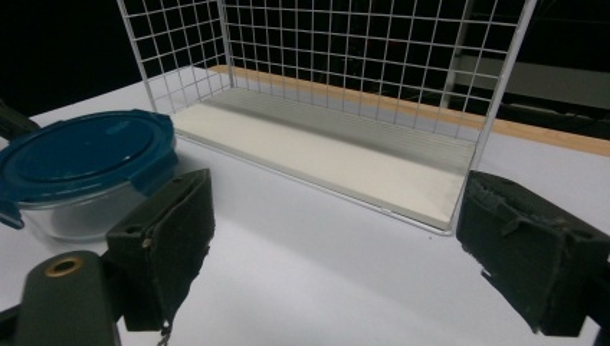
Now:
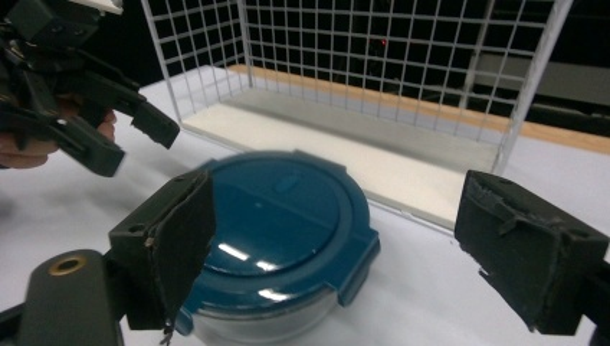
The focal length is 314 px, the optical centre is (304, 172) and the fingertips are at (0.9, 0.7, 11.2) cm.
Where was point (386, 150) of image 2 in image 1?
[366, 148]
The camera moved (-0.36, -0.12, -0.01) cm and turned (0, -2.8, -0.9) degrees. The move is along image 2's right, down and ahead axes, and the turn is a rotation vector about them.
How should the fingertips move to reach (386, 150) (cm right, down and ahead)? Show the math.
Same point in image 1: (366, 148)
Lens distortion: small
Without the rotation = (366, 148) rotated by (0, 2.8, 0.9) degrees = (382, 149)
Disparity in x = 382 - 386 = -4 px, too small to triangulate
Depth ≈ 36.5 cm
Right of the camera = (x - centre x) * depth / focal length = (386 - 304) * 36.5 / 314 = 9.5 cm
Down from the camera = (y - centre y) * depth / focal length = (150 - 172) * 36.5 / 314 = -2.6 cm
From the fingertips = (right, down, depth) - fingertips = (9.5, -2.6, 36.5) - (0.9, 0.7, 11.2) = (8.6, -3.3, 25.3) cm
Would closing now pinch that exact spot? no
